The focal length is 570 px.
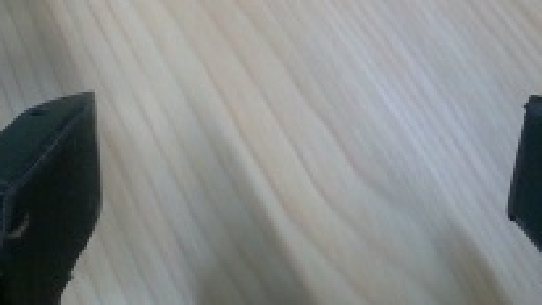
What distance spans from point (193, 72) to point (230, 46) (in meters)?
0.012

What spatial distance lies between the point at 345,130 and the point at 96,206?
6.7 centimetres

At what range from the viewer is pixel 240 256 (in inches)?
5.09

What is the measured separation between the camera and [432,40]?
0.146m

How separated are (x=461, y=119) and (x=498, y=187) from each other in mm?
18

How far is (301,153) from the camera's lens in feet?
0.451

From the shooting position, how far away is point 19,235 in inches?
2.68

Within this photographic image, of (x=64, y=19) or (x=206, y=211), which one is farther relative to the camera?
(x=64, y=19)

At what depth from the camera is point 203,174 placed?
13.8 cm

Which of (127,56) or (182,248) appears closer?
(182,248)

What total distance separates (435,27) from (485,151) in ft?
0.118

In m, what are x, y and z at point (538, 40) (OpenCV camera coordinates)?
(0.066, -0.028, 0.142)

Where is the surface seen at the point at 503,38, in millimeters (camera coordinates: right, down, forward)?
(59, -29, 144)

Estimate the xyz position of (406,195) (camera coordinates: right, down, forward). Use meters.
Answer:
(0.030, 0.009, 0.130)

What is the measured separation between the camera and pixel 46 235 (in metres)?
0.075

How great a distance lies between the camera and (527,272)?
12.1 centimetres

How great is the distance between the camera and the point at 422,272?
123mm

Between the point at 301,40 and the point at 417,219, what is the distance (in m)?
0.055

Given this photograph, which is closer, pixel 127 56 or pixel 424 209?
pixel 424 209

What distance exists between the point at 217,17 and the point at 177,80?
0.073 feet

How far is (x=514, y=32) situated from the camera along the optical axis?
14.4 cm
